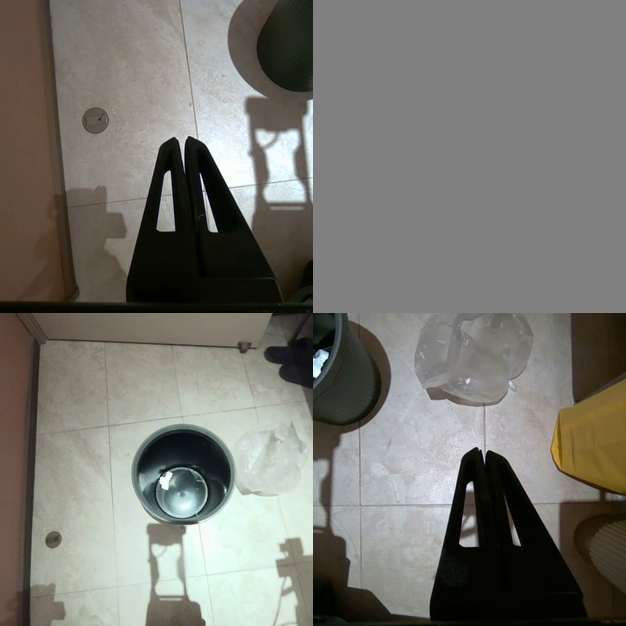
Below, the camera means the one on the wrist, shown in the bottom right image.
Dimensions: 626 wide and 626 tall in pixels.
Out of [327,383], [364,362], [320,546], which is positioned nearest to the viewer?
[327,383]

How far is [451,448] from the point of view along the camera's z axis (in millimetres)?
685

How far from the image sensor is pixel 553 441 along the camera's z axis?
0.68m

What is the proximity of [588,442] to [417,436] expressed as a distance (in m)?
0.39

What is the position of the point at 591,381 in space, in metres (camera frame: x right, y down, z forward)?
(0.300, -0.215, 0.695)

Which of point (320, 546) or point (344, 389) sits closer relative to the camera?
point (344, 389)

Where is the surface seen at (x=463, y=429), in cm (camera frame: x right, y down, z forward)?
(-1.6, -9.7, 68.7)

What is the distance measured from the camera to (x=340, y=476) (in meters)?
0.68

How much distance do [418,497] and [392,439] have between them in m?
0.16

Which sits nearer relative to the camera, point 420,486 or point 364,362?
point 364,362

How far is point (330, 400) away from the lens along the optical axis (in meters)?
0.48

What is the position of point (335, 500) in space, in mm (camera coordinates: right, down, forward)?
(-328, 75, 678)

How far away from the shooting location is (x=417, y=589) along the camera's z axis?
26.49 inches

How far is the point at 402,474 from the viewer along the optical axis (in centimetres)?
68.2

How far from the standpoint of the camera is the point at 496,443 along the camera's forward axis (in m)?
0.69

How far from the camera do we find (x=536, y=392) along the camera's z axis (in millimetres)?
691

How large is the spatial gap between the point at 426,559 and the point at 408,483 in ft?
0.62

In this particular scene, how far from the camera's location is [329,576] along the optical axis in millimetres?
672

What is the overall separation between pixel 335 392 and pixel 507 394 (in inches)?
15.42

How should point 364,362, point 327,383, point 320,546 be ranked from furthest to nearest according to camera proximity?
point 320,546, point 364,362, point 327,383

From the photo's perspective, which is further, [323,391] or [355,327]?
[355,327]

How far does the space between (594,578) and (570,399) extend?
438 mm

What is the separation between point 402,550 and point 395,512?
0.10 meters
